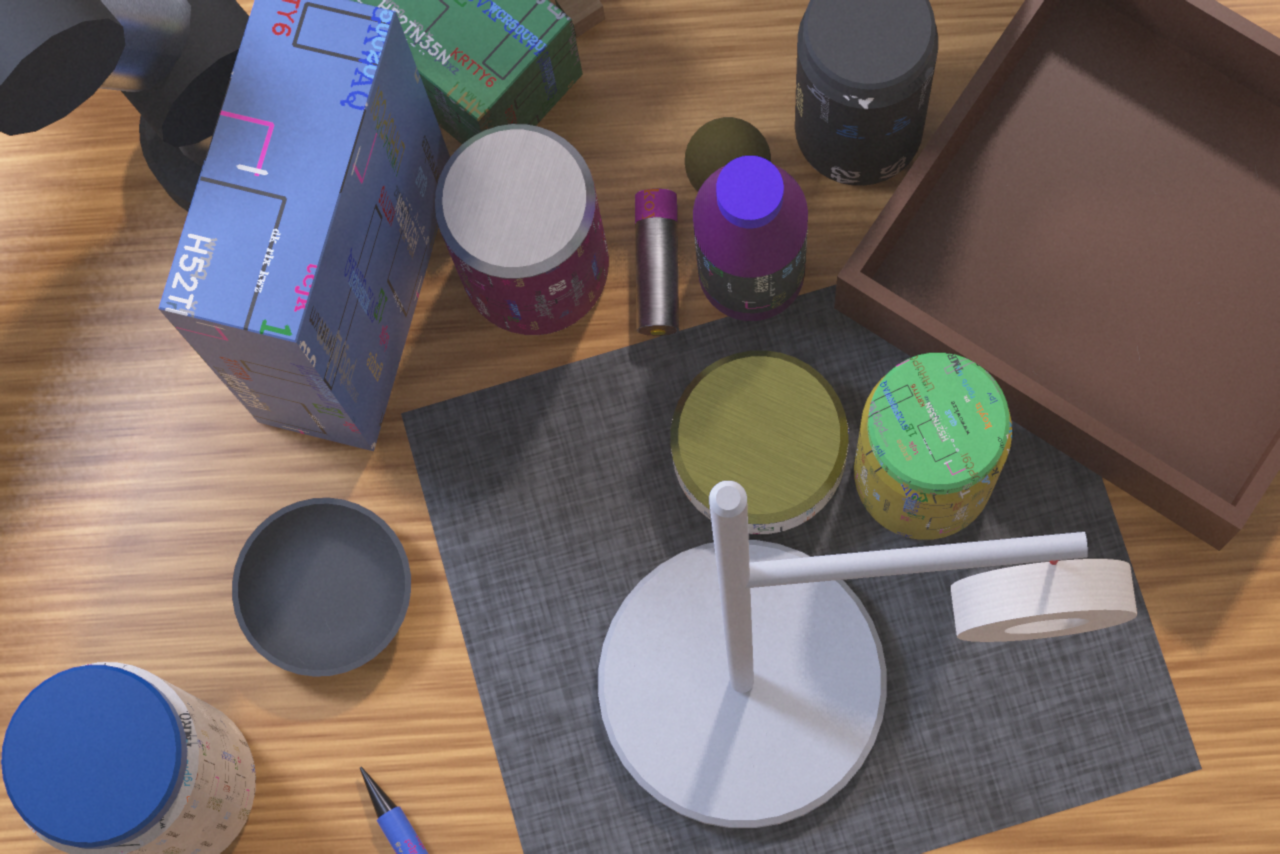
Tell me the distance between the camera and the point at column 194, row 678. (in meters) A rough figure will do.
1.23 metres
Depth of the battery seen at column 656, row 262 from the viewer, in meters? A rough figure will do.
1.24 metres
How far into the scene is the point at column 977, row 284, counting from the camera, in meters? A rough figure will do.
1.25 metres
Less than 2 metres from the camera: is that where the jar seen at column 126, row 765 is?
yes
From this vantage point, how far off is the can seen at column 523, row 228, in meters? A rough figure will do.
1.15 metres
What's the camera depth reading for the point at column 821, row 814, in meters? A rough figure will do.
1.20 metres
